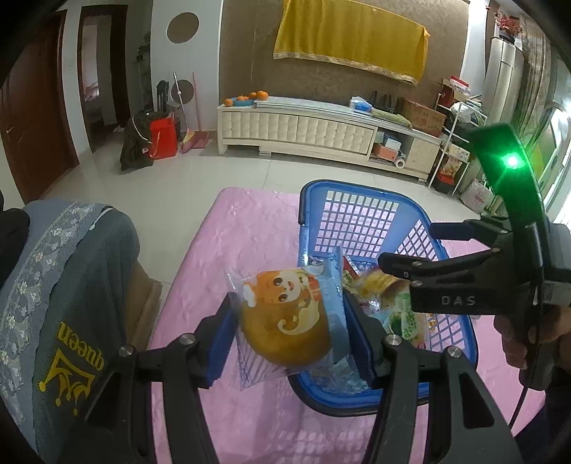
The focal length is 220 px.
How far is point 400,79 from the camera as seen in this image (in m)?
1.200

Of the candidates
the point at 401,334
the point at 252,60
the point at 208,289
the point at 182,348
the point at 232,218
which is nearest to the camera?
the point at 182,348

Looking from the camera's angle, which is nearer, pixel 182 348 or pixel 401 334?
pixel 182 348

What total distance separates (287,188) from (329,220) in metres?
0.988

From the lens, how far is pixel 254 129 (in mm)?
1375

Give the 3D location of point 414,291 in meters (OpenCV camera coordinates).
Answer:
(0.070, 0.030, 0.107)

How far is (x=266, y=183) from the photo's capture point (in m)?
1.280

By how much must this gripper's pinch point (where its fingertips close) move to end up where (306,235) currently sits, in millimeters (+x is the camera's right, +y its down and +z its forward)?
(17, -39, 79)

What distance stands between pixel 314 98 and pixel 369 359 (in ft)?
6.064

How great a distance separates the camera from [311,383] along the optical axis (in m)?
0.116

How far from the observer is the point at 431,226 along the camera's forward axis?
0.198 m

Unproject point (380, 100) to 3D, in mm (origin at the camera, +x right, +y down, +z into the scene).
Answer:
(733, -1116, 1394)

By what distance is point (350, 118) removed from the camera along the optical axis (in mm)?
1274

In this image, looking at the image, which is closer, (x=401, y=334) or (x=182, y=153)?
(x=401, y=334)

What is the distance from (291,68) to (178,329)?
1793mm

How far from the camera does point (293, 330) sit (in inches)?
3.51

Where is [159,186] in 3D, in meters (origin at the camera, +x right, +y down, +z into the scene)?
(-0.832, -0.336, 1.196)

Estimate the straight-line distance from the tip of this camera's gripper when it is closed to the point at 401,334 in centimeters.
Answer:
16.3

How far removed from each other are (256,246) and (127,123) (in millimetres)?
1628

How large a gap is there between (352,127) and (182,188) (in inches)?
46.39

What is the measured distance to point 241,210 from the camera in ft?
1.371

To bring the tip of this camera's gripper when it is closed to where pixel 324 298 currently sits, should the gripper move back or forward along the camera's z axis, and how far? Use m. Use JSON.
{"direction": "back", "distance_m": 0.036}

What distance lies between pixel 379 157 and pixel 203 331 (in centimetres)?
172.4

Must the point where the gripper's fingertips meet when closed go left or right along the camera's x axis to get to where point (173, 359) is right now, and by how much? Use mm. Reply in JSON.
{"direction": "left", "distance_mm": 39}

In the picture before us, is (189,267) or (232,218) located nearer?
(189,267)

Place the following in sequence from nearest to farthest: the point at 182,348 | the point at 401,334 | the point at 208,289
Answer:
the point at 182,348 → the point at 401,334 → the point at 208,289

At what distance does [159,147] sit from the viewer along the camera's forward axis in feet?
4.521
